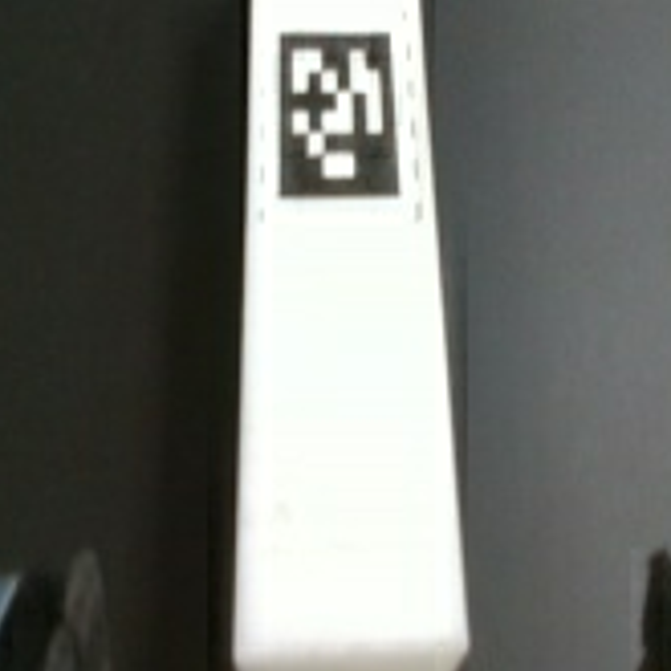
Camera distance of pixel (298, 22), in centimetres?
Pixel (298, 22) appears at a camera distance of 11.3 centimetres.
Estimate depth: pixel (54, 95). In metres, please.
Pixel (54, 95) has a depth from the camera of 0.145 metres.
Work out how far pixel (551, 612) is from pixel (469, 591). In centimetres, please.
Between pixel (551, 612) and pixel (469, 591), the distance is 1.5 centimetres.
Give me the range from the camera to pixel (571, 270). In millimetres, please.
Pixel (571, 270) lies at roughly 137 millimetres from the camera.
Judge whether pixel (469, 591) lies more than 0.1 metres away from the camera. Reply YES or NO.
YES
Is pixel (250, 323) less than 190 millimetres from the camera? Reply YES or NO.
YES
